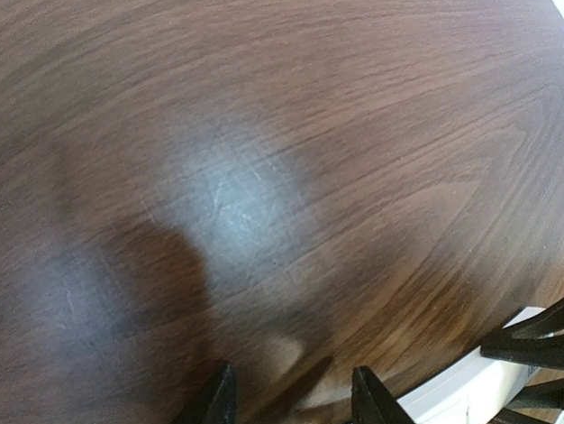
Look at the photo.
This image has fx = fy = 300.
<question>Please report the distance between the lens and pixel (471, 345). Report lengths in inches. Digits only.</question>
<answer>5.0</answer>
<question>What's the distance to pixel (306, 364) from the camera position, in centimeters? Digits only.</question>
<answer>10.3</answer>
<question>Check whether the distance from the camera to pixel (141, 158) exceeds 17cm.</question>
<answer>nope</answer>
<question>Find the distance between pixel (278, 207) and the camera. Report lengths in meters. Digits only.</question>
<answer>0.107</answer>
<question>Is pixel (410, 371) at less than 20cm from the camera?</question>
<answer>yep</answer>
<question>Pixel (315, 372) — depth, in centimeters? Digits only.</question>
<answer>10.3</answer>
